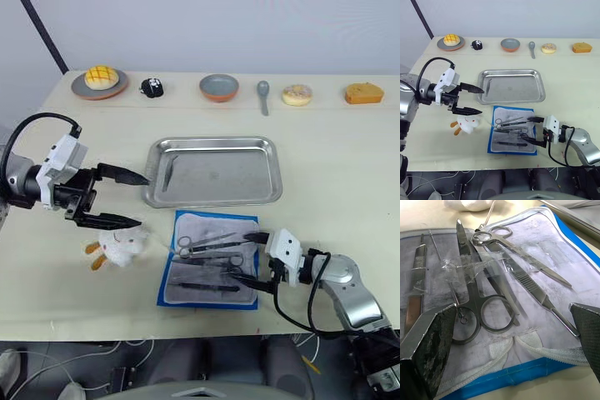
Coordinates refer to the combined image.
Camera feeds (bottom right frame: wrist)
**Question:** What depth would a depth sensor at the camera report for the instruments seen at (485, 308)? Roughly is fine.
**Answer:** About 4 inches.

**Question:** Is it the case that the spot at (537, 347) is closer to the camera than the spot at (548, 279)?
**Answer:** Yes.

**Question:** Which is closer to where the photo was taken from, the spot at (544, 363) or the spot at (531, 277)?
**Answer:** The spot at (544, 363) is closest.

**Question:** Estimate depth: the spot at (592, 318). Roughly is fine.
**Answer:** Roughly 3 inches from the viewpoint.

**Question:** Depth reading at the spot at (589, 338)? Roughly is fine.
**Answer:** Close to 3 inches.

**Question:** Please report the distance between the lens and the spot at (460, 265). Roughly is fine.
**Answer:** It's 5 inches away.

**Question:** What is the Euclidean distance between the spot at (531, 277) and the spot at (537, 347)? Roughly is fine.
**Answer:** I'd say 2 inches.

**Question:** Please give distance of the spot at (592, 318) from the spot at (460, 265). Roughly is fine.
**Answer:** My estimate is 4 inches.

